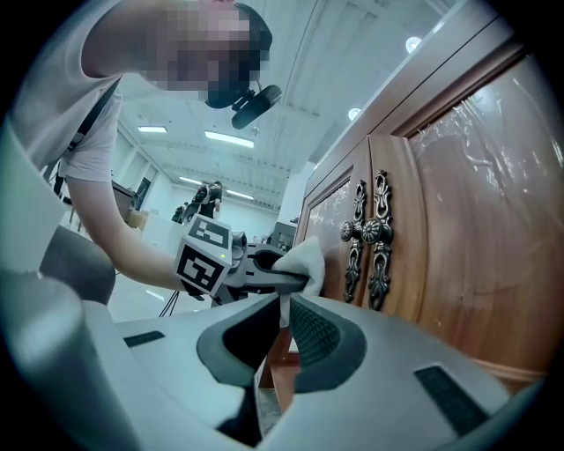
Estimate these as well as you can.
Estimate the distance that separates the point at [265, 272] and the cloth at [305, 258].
6.4 centimetres
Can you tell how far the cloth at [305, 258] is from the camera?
18.1 centimetres
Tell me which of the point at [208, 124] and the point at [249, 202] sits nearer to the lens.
the point at [208, 124]
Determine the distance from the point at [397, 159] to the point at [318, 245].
14.3 centimetres
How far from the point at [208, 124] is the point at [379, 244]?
424.9 centimetres
